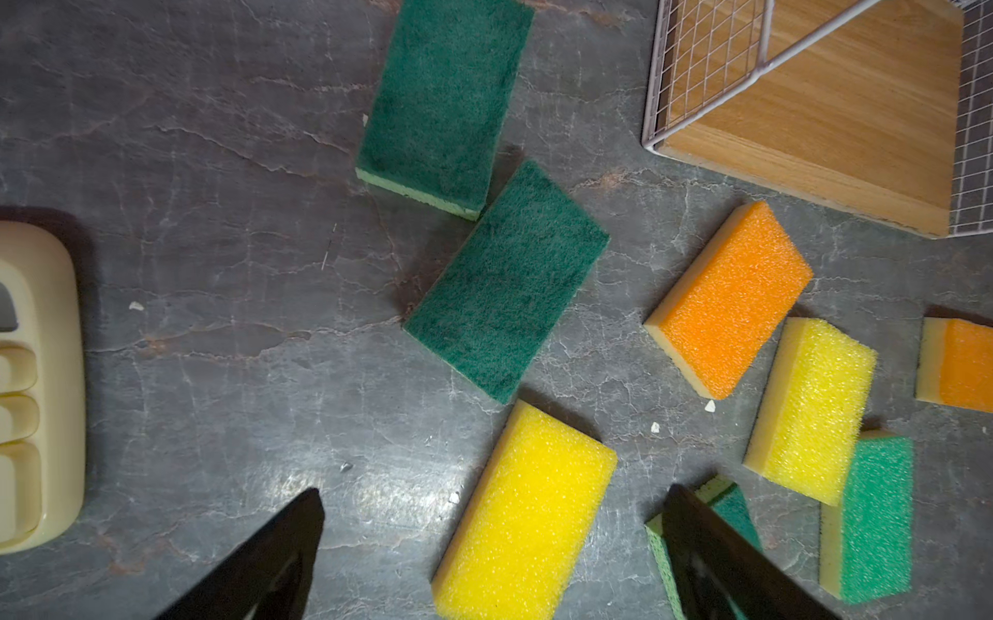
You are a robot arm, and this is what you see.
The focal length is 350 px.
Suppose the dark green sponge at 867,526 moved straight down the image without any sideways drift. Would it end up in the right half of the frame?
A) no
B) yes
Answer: B
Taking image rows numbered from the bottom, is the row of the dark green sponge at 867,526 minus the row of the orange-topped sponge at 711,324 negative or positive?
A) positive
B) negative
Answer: B
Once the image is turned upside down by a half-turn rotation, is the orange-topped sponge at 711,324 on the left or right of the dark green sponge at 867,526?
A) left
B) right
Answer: B
